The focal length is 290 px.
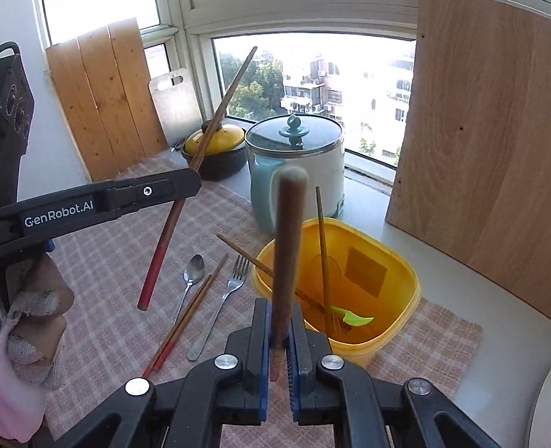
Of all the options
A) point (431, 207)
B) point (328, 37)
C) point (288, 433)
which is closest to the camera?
point (288, 433)

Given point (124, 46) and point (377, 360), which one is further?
point (124, 46)

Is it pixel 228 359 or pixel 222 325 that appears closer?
pixel 228 359

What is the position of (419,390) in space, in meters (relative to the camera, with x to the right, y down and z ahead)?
(0.040, 0.046, 0.062)

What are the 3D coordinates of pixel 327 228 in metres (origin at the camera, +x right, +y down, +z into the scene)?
(0.056, 0.004, 0.304)

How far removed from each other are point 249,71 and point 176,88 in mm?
237

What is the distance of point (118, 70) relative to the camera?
0.620m

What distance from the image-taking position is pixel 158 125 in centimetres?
79.0

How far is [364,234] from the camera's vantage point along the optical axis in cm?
28.0

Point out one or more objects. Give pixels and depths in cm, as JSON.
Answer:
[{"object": "yellow tub", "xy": [402, 280], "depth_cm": 25.3}, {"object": "fork", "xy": [231, 290], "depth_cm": 41.3}, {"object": "green spoon", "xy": [352, 320], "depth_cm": 23.5}]

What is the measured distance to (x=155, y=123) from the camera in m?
0.781

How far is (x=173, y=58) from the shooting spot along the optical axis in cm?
76.5

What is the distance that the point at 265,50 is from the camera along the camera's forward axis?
65.0 cm

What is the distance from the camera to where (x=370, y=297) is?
0.306m

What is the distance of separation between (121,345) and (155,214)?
1.009 ft

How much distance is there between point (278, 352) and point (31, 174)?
0.834 metres

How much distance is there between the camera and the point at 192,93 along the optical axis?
0.825m

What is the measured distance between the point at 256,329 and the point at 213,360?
2.3cm
